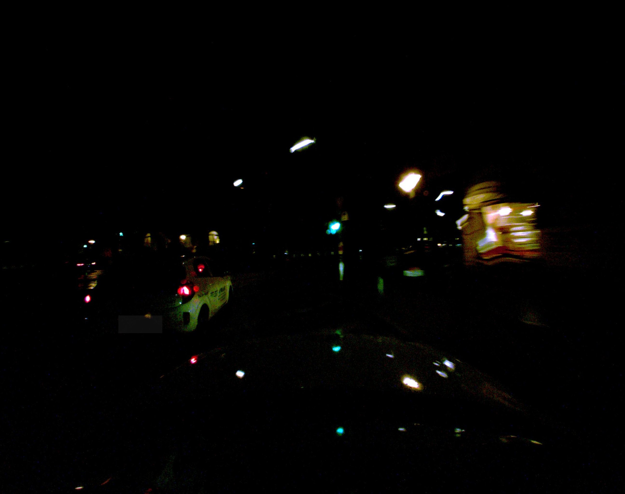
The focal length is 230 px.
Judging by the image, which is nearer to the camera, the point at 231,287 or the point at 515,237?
the point at 231,287

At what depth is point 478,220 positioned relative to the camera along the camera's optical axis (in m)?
8.54

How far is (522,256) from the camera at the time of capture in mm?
7447

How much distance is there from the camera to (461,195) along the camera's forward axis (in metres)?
8.94

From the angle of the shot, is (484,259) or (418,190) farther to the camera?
(484,259)

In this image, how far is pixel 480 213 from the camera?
8.49 m

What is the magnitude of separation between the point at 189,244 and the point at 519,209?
35.5 metres

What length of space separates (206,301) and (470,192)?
8227 mm

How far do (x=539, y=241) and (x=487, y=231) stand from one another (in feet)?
10.9

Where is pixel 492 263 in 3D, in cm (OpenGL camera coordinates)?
(597, -58, -796)

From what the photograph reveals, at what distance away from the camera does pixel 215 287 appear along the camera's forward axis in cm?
479

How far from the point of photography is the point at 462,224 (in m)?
9.05

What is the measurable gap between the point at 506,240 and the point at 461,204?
6.29ft

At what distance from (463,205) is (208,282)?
25.9 ft

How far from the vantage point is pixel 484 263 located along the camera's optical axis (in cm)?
826

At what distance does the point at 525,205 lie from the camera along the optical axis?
23.3 ft

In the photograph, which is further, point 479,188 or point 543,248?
point 479,188

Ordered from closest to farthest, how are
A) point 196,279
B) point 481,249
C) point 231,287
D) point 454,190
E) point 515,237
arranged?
point 196,279, point 231,287, point 515,237, point 481,249, point 454,190

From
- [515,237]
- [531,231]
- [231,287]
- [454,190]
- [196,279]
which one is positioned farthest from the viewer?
[454,190]

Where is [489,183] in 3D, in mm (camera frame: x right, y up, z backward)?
(5283, 1877, -7174)

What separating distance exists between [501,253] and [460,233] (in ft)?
4.95

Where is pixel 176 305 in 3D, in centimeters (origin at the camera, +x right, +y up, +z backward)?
(-204, -86, -341)

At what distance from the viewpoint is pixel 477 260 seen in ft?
27.8
